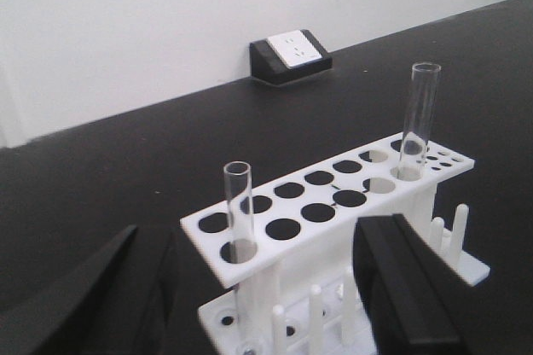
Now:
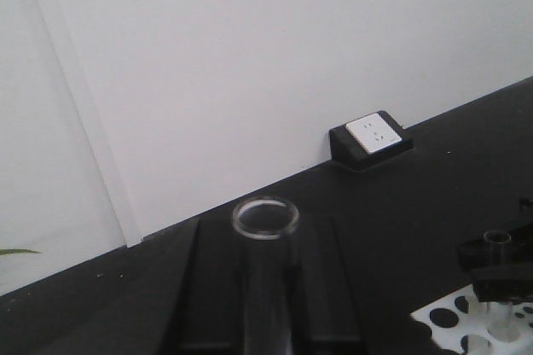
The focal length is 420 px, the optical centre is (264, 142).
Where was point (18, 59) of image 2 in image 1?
out of view
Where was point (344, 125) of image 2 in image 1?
[265, 39]
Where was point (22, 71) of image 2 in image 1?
out of view
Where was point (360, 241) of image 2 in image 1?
[272, 140]
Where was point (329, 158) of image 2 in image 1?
[248, 73]
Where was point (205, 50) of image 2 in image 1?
out of view
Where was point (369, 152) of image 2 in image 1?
[288, 66]
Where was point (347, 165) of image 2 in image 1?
[265, 79]
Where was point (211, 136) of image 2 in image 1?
[115, 30]
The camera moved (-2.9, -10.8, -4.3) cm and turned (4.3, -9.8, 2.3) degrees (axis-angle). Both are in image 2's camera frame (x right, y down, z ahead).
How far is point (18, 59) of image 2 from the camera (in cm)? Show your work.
In image 1: out of view, so can't triangulate
Depth ≈ 58.3 cm
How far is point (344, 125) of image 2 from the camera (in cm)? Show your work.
In image 1: (265, 39)
Lens distortion: small
Without the rotation = (265, 39) rotated by (-4.3, 9.8, -2.3) degrees = (333, 69)
Shift in y = 69 - 125 = -56 px
Pixels from centre = 69 - 142 = -73 px
Depth = (focal length * move down - pixels from centre * move ahead) / shift = (420 * (-10.8) - (-73) * (-4.3)) / (-56) = (-4536 - 313.9) / (-56) = -4849.9 / (-56) = 86.6 cm
